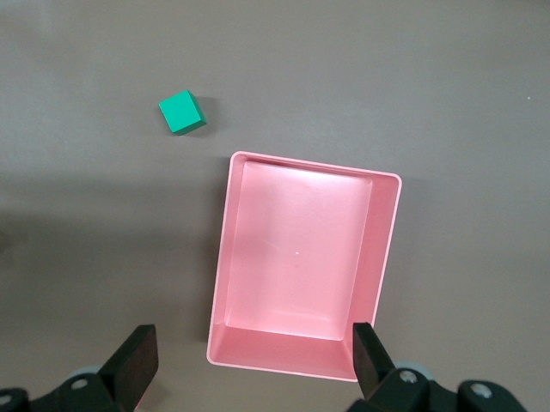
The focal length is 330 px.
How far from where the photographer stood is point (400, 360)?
0.61 meters

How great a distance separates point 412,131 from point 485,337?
15.78 inches

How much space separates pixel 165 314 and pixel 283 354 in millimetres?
220

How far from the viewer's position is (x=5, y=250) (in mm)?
572

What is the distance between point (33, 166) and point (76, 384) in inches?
22.88

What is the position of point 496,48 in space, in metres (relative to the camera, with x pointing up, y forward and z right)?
(0.257, 0.532, 0.354)

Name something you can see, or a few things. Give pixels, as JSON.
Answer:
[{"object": "pink bin", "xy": [312, 166]}]

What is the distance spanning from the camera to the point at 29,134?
54.5cm

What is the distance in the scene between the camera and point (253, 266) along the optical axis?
0.58 m

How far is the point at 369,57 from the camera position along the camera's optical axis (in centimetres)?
53.3

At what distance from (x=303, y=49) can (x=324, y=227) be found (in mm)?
294

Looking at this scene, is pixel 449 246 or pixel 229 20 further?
pixel 449 246

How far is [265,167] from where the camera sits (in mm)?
555

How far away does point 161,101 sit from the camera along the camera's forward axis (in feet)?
1.62

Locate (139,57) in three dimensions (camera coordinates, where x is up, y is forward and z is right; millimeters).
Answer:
(242, 530, -220)

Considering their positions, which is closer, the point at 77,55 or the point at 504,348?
the point at 77,55

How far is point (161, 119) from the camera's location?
54.4 centimetres
